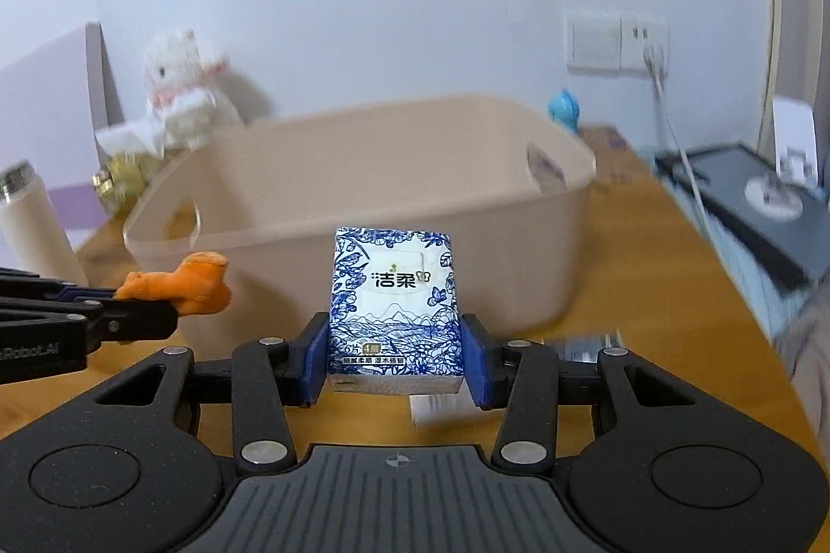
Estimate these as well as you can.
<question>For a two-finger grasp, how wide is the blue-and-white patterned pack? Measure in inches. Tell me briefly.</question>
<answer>About 1.5 inches.</answer>
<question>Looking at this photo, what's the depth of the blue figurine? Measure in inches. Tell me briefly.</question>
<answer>Close to 20.6 inches.</answer>
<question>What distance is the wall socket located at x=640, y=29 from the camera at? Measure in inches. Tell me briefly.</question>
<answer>Depth: 20.2 inches.</answer>
